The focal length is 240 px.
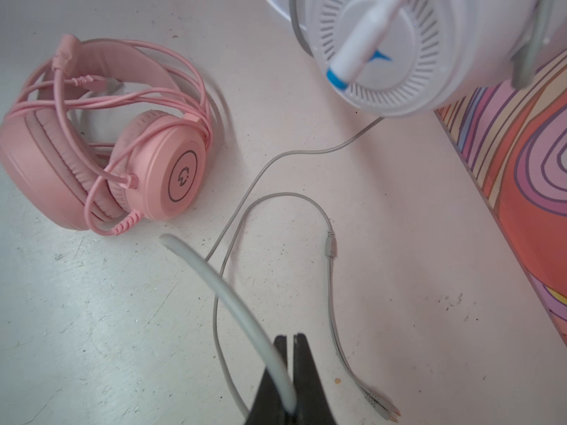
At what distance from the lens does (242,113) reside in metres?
0.346

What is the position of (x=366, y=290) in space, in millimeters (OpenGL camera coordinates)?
(112, -99, -320)

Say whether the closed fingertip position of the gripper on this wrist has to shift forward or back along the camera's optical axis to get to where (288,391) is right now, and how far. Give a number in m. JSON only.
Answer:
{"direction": "back", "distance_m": 0.029}

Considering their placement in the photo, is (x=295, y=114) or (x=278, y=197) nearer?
(x=278, y=197)

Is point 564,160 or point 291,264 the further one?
point 564,160

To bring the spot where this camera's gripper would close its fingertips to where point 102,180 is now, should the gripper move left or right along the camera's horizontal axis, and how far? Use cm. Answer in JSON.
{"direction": "left", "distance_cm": 14.0}

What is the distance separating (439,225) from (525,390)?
0.820 ft

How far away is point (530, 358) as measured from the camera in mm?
357

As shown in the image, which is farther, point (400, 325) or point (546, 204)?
point (546, 204)

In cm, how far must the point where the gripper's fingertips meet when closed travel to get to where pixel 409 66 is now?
11.9

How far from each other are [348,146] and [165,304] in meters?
0.322

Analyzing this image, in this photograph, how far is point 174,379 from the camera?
24.6 centimetres

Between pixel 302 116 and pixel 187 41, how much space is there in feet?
0.641

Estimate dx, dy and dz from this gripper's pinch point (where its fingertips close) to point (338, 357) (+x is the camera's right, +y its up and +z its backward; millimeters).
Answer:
(65, -116, -195)

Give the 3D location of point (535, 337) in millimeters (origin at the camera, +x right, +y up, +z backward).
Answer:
(404, -187, -370)

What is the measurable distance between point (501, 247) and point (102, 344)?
58.4 centimetres

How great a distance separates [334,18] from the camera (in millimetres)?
108

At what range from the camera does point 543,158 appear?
0.367 metres

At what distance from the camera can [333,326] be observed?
29.6cm

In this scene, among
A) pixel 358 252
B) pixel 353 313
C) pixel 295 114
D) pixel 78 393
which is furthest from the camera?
pixel 295 114

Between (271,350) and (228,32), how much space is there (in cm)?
44.0

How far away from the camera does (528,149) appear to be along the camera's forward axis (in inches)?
14.89

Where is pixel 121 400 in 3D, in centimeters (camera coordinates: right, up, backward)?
(-15.3, -16.8, -23.2)

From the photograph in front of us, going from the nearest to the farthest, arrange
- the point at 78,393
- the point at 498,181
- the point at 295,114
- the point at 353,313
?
the point at 78,393, the point at 353,313, the point at 295,114, the point at 498,181

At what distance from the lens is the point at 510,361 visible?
346 millimetres

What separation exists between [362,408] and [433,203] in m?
0.300

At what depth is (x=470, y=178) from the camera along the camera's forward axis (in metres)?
0.428
